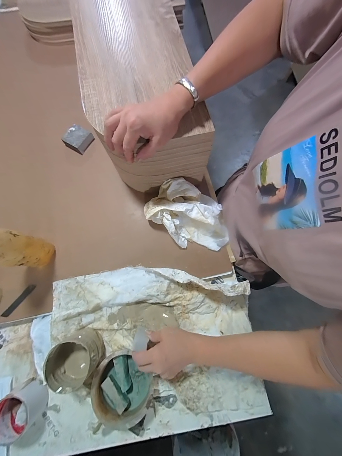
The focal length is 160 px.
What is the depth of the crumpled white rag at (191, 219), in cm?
42.0
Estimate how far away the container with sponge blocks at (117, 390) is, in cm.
35.7
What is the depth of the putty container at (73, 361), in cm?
35.0
